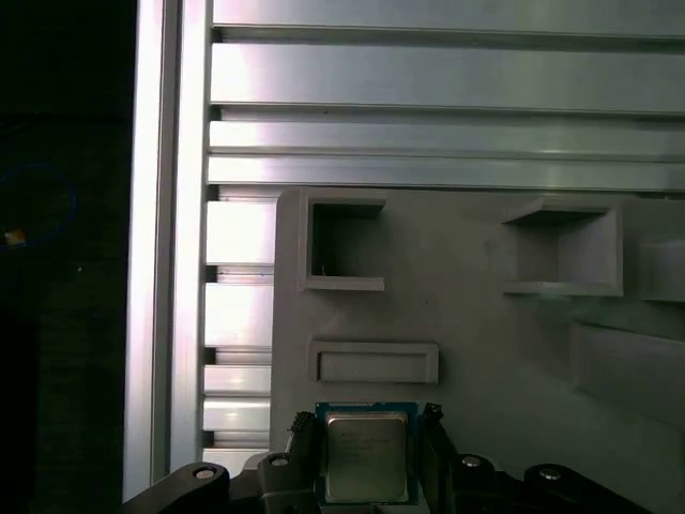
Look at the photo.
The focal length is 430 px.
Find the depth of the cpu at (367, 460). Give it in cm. Approx. 15.0 centimetres.
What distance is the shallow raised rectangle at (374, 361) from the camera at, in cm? Approx. 19.0 centimetres.
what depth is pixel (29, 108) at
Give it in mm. Approx. 1055 millimetres.
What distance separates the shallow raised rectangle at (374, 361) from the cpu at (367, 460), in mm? Approx. 49 millimetres.
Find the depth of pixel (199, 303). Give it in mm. Approx. 207 millimetres.
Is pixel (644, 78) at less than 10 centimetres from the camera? No.
